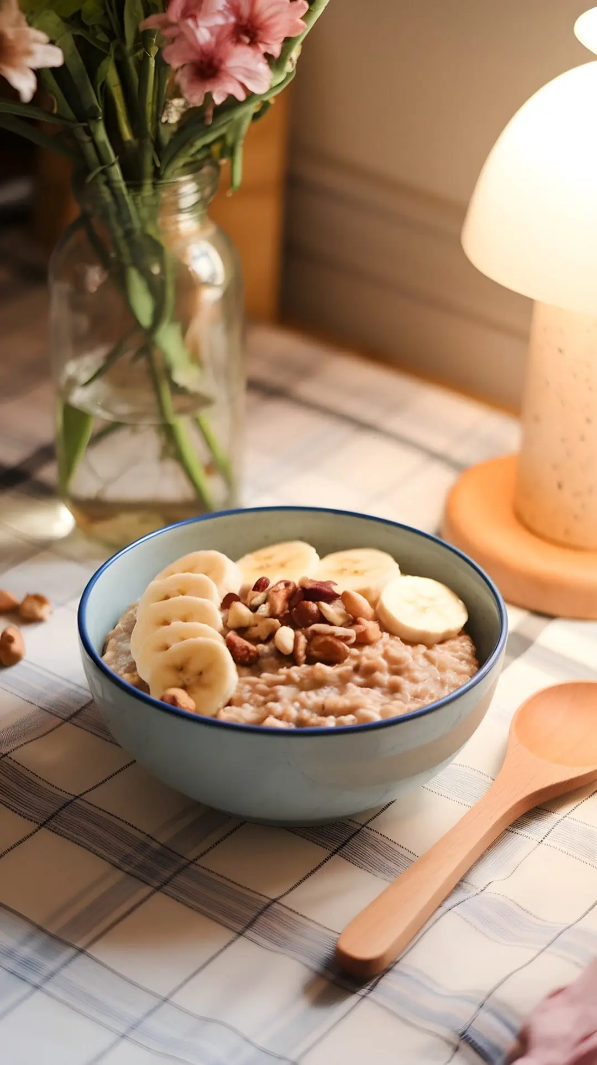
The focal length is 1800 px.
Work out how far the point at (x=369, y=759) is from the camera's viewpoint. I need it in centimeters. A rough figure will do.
61
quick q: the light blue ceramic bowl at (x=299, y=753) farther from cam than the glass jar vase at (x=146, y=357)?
no
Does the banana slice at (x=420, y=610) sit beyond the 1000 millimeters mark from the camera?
no
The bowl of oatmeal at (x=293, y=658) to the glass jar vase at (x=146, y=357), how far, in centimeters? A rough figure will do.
18
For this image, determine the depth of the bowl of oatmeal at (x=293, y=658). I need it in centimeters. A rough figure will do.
65
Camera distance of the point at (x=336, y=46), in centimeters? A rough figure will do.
99
